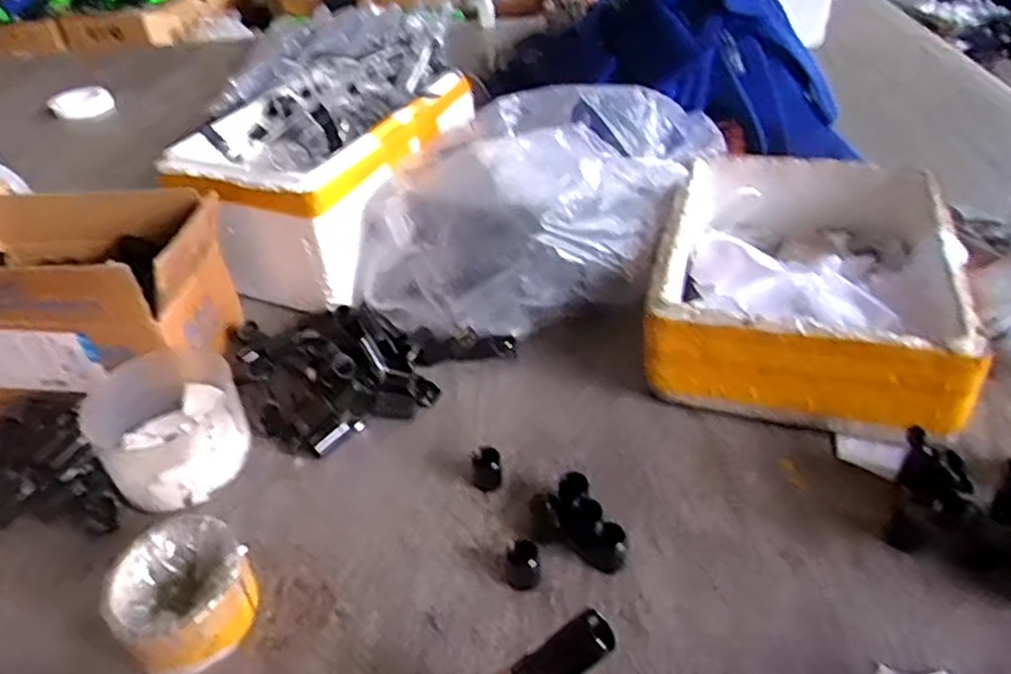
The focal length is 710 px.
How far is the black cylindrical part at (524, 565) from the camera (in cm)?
48.2
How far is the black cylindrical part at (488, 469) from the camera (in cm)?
55.7
